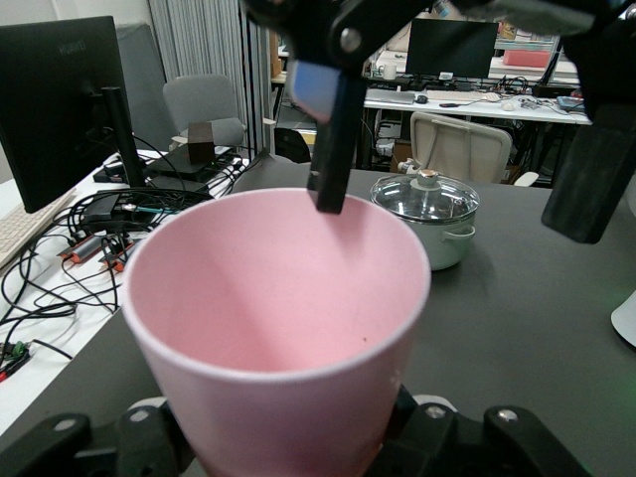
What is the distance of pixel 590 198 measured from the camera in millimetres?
161

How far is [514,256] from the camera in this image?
0.914 metres

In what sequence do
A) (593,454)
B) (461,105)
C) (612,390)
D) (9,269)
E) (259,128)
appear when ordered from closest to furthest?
(593,454) → (612,390) → (9,269) → (259,128) → (461,105)

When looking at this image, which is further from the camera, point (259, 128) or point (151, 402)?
point (259, 128)

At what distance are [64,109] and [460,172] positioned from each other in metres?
1.357

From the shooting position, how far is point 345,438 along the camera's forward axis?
0.091 m

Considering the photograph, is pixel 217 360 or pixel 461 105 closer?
pixel 217 360

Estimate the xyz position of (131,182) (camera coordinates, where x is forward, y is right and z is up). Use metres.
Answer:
(0.992, -0.490, 0.157)

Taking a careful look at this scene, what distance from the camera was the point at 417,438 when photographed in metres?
0.098

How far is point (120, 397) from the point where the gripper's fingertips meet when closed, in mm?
532

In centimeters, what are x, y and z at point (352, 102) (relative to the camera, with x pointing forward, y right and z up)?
(12.1, 1.0, 4.4)

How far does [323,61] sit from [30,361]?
0.748 meters

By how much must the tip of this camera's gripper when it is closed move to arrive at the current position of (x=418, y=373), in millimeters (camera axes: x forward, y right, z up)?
(463, 170, -151)

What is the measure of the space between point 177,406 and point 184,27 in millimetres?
2616

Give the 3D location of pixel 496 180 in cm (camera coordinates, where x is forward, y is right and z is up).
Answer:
(151.5, 69.2, 24.7)

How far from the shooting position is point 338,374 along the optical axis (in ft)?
0.248

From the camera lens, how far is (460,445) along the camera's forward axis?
10.0 cm

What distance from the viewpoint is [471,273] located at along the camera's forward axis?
0.857 metres

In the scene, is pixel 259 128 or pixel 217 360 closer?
pixel 217 360

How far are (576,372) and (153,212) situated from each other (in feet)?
3.151

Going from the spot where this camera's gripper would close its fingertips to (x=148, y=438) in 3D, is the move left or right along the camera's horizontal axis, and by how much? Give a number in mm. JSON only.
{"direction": "left", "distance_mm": 36}

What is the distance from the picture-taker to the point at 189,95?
2145mm

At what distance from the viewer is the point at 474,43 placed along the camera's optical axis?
8.017 feet

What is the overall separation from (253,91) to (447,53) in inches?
68.26

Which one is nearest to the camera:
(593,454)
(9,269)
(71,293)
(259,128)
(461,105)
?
(593,454)

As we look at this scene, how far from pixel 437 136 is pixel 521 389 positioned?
46.47 inches

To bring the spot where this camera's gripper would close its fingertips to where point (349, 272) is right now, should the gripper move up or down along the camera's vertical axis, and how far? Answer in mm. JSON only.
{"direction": "up", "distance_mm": 52}
